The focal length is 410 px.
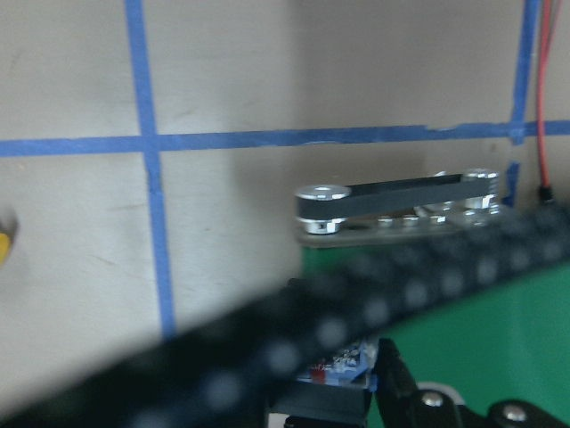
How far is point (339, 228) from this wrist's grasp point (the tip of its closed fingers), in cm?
8.1

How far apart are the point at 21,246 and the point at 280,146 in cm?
18.6

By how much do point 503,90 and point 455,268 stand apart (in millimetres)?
135

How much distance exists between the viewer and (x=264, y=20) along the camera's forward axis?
0.793 feet

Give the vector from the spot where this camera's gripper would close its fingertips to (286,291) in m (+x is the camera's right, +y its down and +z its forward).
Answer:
(-0.013, -0.028, 0.002)

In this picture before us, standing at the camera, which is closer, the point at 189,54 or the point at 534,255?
the point at 534,255

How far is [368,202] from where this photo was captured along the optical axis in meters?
0.227

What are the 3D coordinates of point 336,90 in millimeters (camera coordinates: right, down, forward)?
(30, -77, 254)

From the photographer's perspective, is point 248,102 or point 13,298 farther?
point 13,298

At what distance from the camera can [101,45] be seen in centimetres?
24.3

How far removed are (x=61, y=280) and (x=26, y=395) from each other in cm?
10.3

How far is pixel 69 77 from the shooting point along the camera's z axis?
247mm

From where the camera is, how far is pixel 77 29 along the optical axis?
240mm

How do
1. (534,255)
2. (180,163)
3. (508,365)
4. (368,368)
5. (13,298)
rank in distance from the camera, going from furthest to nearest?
(13,298) > (180,163) > (508,365) > (534,255) > (368,368)

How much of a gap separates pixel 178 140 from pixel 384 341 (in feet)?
0.572

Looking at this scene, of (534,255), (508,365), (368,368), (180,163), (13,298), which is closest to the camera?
(368,368)

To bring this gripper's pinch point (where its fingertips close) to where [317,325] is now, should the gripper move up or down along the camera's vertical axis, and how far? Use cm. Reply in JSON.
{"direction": "up", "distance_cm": 1.9}

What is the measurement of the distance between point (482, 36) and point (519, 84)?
0.128 ft

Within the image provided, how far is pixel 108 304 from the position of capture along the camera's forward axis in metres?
0.287

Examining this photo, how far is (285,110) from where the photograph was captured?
255 millimetres

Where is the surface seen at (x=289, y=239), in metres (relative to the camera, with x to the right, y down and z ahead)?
(0.002, 0.016, 0.271)

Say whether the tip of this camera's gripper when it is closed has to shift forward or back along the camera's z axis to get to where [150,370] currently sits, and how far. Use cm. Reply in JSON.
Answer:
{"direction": "back", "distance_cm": 3.4}

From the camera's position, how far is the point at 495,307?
0.728 feet

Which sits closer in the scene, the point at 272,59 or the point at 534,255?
the point at 534,255

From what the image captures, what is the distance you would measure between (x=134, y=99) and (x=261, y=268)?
132mm

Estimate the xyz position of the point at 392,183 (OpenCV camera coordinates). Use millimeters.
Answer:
(61, -19, 240)

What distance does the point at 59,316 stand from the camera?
29.1cm
